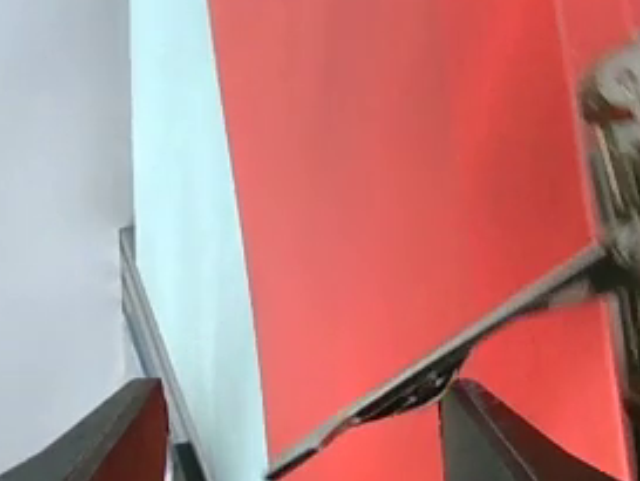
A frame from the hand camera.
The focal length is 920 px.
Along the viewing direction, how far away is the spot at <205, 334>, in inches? Around 18.5 in.
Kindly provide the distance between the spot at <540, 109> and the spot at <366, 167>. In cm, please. Around 8.1 cm.
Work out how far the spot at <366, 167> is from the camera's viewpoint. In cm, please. Around 24.0 cm.
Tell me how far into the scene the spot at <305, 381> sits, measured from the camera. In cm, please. Around 30.8 cm.
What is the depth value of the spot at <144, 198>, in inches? Around 23.1 in.
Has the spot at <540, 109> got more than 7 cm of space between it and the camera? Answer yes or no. Yes.
